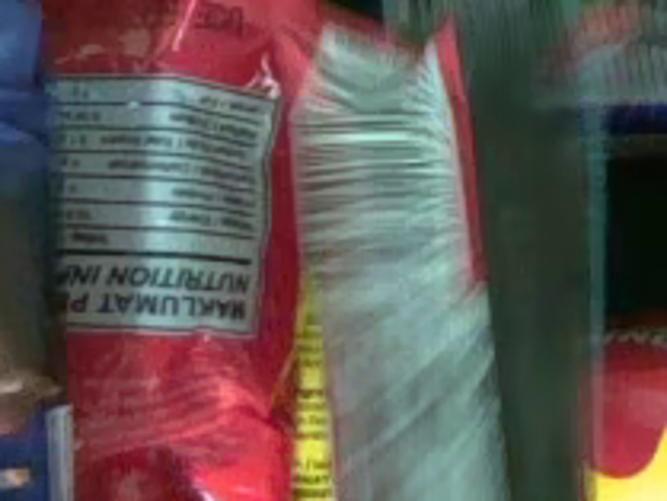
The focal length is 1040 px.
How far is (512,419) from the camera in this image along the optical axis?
0.128 meters

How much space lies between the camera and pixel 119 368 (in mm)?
126

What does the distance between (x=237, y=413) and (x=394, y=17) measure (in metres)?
0.070

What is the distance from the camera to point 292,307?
135 mm

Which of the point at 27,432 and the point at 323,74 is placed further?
the point at 323,74

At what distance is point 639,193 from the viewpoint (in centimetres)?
19.2

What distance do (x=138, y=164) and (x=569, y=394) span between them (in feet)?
0.196

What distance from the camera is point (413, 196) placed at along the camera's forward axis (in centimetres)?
13.1

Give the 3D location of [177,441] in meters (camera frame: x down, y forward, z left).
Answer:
(0.022, 0.127, 0.018)

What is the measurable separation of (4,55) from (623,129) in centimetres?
9.3

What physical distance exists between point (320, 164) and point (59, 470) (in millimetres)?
48

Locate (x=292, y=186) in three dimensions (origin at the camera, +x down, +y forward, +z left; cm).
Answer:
(-0.8, 13.6, 0.5)

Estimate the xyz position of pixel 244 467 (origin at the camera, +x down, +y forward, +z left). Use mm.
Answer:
(26, 129, 10)

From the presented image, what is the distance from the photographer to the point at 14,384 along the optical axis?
0.372 feet

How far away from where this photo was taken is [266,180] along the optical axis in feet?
0.440

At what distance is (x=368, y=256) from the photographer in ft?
0.435

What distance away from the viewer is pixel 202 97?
0.132 meters
